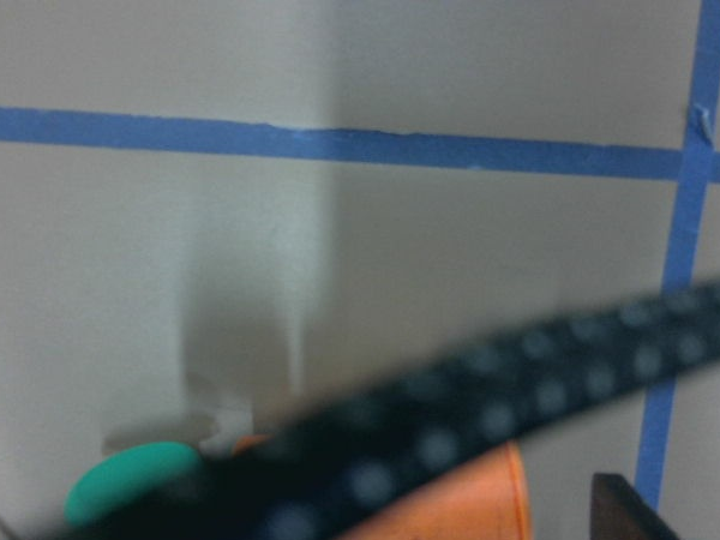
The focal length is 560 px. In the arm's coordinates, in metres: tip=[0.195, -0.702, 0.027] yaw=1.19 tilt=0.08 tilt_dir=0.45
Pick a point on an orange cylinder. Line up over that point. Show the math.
Orange cylinder: at (462, 525)
Where the gripper would land: (416, 489)
Offset right in the picture: about 0.012 m
Offset up in the picture: about -0.008 m
Picture right, in the arm's axes = (cos(yaw), sin(yaw)) = (cos(1.19), sin(1.19)) = (0.372, 0.928)
Picture up, in the arm's axes = (-sin(yaw), cos(yaw)) = (-0.928, 0.372)
Move = offset right * picture right + offset up * picture up = 0.012 * (0.372, 0.928) + (-0.008) * (-0.928, 0.372) = (0.012, 0.008) m
Target = tip + move = (0.195, -0.702) + (0.012, 0.008) = (0.207, -0.694) m
Distance to move = sqrt(0.012^2 + 0.008^2) = 0.014 m
Lined up before moving (within 0.02 m)? 0.014 < 0.02, so yes
